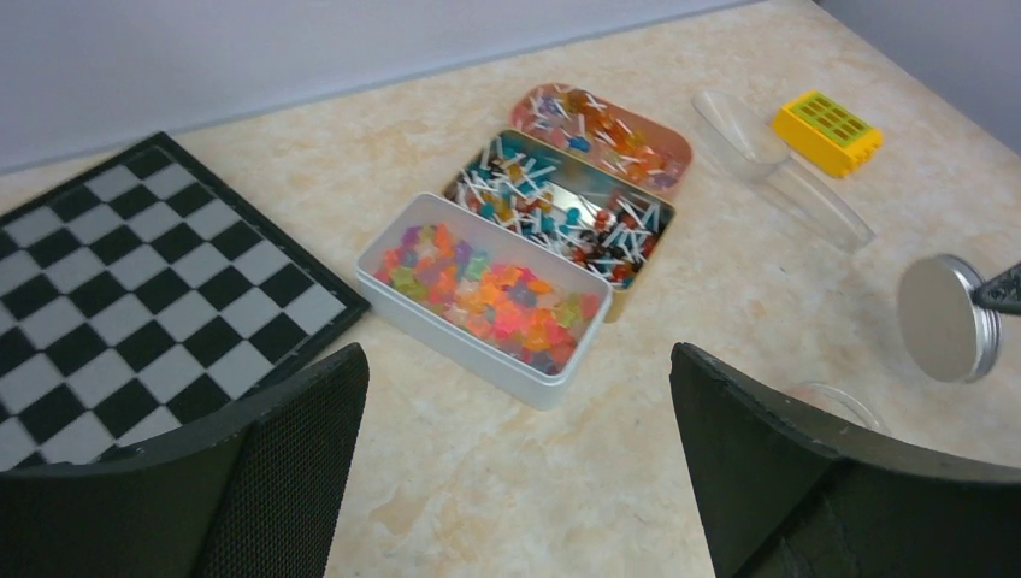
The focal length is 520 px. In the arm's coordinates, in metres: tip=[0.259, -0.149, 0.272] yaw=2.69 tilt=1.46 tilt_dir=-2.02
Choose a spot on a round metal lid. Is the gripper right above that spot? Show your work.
Round metal lid: at (948, 328)
Where the gripper would land: (500, 523)
Gap right in the picture ~ 0.278 m
Gap up in the picture ~ 0.096 m
Picture right, in the arm's axes = (cos(yaw), sin(yaw)) = (cos(2.69), sin(2.69)) = (-0.900, 0.436)
Picture up, in the arm's axes = (-sin(yaw), cos(yaw)) = (-0.436, -0.900)
Move = gap right * picture right + gap up * picture up = 0.278 * (-0.900, 0.436) + 0.096 * (-0.436, -0.900) = (-0.292, 0.035) m
Goal = tip + move = (0.259, -0.149) + (-0.292, 0.035) = (-0.033, -0.114) m
Length of the move = sqrt((-0.292)**2 + 0.035**2) = 0.294 m
Lined up (within 0.02 m)? 0.294 >= 0.02, so no
